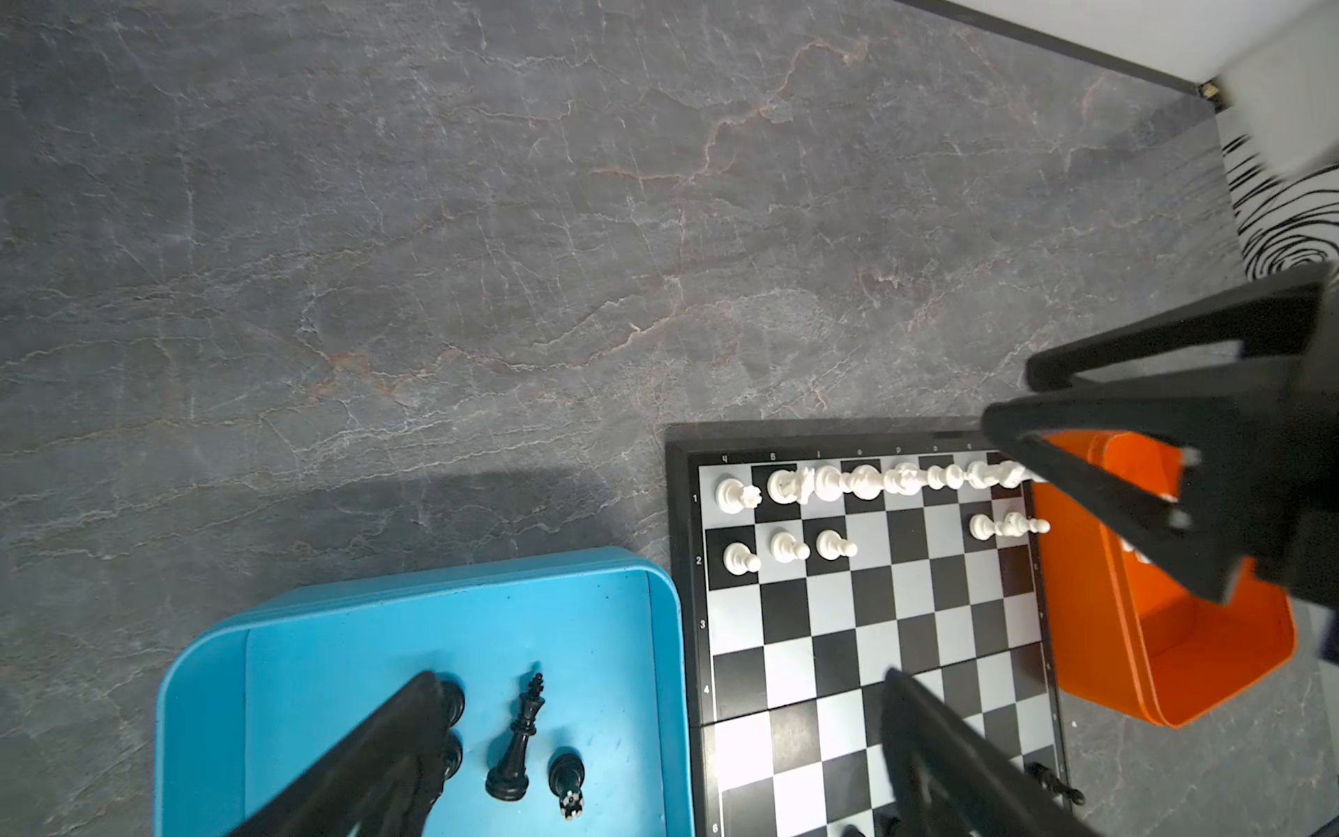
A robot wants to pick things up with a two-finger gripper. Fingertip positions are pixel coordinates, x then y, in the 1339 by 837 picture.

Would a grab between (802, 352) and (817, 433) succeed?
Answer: No

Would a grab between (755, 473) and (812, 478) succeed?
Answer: Yes

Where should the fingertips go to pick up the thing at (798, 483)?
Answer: [[778, 447], [786, 521]]

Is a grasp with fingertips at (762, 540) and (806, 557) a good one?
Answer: Yes

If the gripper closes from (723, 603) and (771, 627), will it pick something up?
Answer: No

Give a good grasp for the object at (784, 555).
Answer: [[762, 551], [805, 537]]

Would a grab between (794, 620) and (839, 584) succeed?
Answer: No

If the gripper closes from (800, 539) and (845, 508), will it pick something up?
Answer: No

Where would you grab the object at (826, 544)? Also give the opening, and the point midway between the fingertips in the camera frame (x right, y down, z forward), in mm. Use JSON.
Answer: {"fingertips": [[819, 578], [840, 510]], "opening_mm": 40, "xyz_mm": [98, 65, 278]}

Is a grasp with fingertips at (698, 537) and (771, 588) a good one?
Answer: Yes

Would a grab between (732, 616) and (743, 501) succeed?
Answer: No

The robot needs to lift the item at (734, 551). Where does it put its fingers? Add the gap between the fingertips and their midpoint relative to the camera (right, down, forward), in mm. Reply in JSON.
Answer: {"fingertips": [[710, 558], [764, 560]], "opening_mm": 33, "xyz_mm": [40, 69, 258]}

